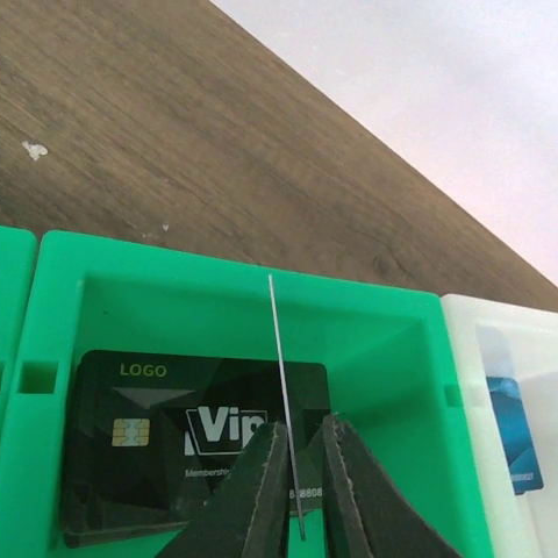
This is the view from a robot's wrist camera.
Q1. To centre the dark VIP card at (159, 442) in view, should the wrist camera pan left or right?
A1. Left

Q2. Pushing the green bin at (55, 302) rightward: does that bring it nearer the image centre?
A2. Yes

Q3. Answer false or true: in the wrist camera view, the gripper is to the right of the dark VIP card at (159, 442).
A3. True

